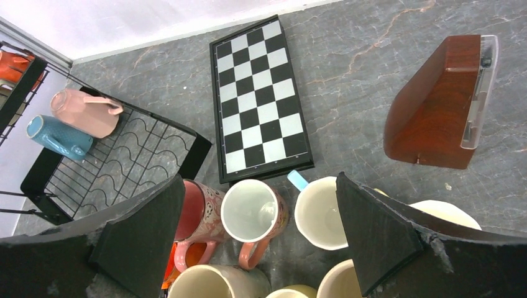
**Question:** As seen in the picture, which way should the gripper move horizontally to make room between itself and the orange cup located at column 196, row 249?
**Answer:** right

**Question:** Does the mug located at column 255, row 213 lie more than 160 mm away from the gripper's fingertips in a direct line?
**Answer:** yes

